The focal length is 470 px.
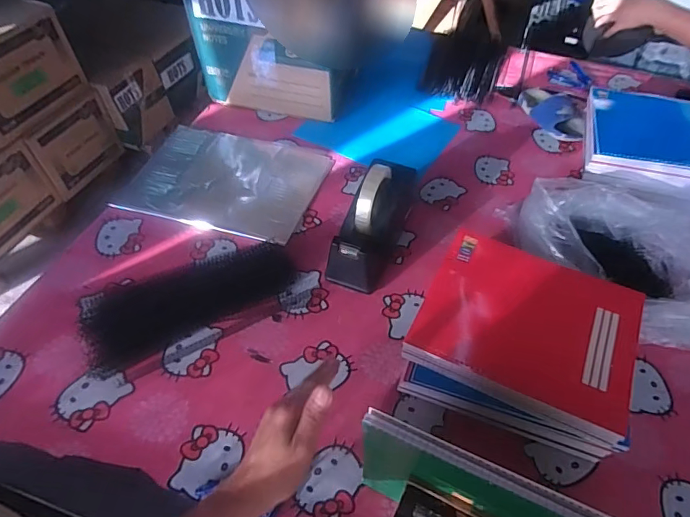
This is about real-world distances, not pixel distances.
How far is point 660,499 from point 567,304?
9.62 inches

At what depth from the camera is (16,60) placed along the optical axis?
5.545 ft

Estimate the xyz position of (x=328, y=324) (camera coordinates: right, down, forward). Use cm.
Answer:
(-2.2, 9.4, 67.1)

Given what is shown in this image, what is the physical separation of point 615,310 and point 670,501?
225mm

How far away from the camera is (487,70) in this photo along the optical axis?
1.088m

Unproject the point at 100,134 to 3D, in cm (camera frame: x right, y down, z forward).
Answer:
(-103.0, -52.7, 207.1)

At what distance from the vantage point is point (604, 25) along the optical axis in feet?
3.782

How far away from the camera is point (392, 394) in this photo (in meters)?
0.601

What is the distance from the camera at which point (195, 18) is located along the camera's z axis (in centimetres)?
90.0

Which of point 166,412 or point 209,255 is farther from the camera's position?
point 209,255

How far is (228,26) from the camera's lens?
89.7cm

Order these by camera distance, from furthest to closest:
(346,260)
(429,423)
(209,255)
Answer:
(209,255) → (346,260) → (429,423)

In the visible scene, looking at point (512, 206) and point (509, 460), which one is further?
point (512, 206)

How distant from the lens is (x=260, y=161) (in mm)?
918

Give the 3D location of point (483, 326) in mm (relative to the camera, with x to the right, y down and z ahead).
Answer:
(164, 81, 542)

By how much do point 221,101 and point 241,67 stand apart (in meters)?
0.097

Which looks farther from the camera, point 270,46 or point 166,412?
point 270,46

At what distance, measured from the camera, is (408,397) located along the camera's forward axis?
23.56 inches

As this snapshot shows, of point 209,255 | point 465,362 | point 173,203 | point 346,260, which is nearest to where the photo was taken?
point 465,362

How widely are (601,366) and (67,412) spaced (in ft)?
2.094

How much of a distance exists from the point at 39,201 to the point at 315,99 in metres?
1.480

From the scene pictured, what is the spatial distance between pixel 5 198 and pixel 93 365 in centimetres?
146.5

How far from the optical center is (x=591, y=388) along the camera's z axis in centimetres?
49.8
